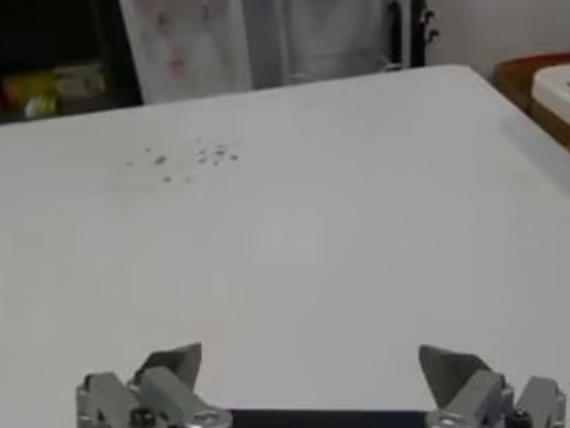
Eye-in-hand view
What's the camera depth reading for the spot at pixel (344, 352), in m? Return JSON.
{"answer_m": 0.304}
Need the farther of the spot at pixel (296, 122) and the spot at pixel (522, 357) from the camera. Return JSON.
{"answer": "spot at pixel (296, 122)"}
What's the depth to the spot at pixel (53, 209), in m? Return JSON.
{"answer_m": 0.474}
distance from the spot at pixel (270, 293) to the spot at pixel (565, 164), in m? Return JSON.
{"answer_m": 0.258}
